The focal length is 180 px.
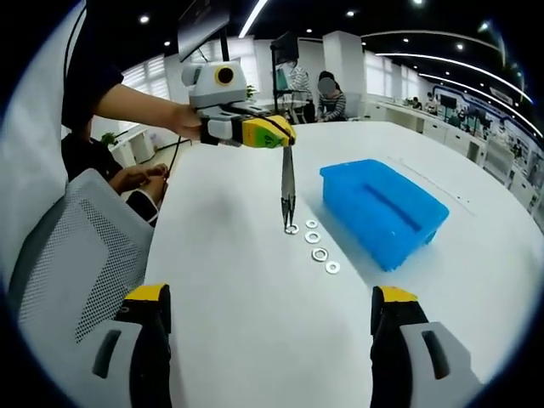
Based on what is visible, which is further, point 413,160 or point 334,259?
point 413,160

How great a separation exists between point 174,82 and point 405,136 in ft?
14.218

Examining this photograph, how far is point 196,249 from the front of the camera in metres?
0.211

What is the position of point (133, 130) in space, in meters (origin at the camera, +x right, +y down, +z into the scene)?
(-3.368, -1.839, 3.038)

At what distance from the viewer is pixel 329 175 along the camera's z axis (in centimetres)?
23.1

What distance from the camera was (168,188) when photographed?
360mm

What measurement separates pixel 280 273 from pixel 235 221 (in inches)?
4.21

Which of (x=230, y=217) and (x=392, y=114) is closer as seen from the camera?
(x=230, y=217)

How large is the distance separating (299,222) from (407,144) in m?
0.591

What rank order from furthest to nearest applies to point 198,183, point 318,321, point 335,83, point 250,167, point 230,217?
point 335,83 → point 250,167 → point 198,183 → point 230,217 → point 318,321

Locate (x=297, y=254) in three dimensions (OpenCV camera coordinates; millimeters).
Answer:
(27, 53, 195)

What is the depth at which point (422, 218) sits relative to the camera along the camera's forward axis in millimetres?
186

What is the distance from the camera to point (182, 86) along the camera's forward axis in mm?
2937

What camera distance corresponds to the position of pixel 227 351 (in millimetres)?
112

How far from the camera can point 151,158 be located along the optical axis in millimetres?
3219

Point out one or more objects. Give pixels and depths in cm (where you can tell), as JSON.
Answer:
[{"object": "container", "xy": [382, 207], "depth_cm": 24.0}, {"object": "mesh chair", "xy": [82, 254]}, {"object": "washer", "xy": [291, 229], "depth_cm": 22.8}, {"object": "tweezers", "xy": [289, 183]}]

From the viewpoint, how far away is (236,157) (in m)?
0.459

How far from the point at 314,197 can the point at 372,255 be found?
0.134 m
